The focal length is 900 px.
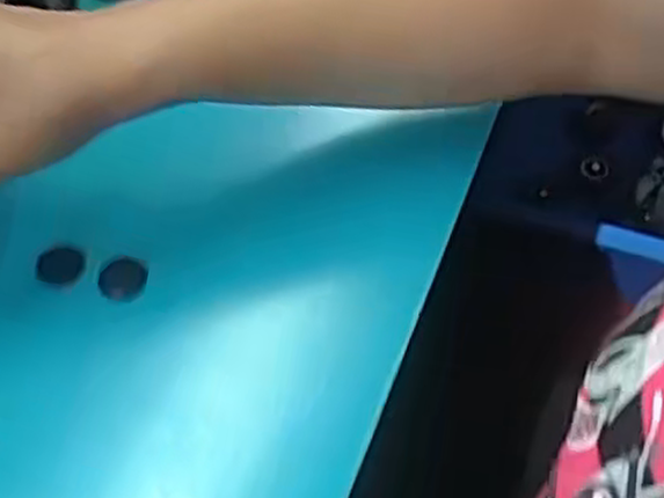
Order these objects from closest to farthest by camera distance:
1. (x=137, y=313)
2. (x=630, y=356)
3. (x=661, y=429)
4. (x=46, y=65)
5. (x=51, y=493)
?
(x=661, y=429) → (x=630, y=356) → (x=46, y=65) → (x=51, y=493) → (x=137, y=313)

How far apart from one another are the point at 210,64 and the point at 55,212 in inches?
4.59

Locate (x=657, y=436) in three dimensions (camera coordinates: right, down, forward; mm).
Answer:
(86, 49, 240)

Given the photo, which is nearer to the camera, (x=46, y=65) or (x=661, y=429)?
(x=661, y=429)

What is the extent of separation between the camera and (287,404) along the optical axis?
36.5cm

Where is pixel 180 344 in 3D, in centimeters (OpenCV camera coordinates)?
(-6.5, 4.1, 38.2)

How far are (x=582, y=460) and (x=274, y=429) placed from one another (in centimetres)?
12.7

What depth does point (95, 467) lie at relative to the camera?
355mm

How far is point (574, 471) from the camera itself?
284 millimetres

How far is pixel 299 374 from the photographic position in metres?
0.373

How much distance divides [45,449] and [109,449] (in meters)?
0.026

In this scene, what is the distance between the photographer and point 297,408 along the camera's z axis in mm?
364

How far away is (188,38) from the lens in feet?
1.097

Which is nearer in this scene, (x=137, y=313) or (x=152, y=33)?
(x=152, y=33)

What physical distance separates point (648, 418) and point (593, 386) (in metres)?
0.034

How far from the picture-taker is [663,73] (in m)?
0.340

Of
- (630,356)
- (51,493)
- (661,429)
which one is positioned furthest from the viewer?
(51,493)

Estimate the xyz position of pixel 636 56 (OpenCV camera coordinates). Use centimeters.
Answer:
(11.3, -7.2, 33.9)

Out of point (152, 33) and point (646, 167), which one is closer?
point (152, 33)

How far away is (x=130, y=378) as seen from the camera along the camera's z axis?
0.373 metres

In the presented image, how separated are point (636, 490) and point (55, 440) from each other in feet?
0.740

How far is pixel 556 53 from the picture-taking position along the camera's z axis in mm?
351

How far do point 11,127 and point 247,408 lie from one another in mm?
143
